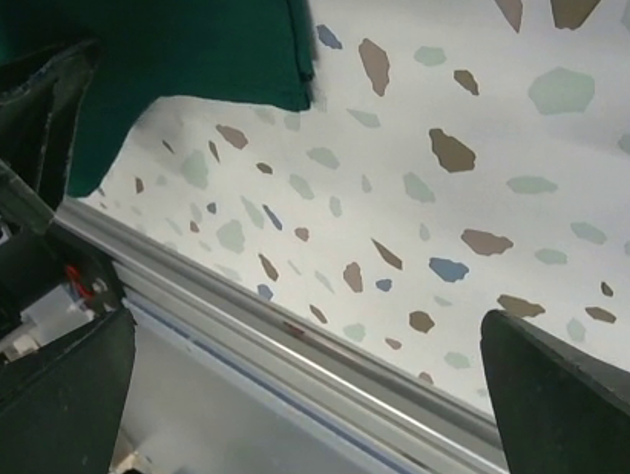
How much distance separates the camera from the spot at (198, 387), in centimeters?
Around 54.8 centimeters.
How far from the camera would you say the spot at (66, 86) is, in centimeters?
Its depth is about 24.0 centimeters.
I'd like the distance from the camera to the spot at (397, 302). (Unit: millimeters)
Looks like 288 millimeters.
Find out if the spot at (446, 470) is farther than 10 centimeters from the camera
yes
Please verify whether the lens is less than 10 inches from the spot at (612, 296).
yes
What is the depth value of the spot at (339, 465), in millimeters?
439 millimeters, roughly.
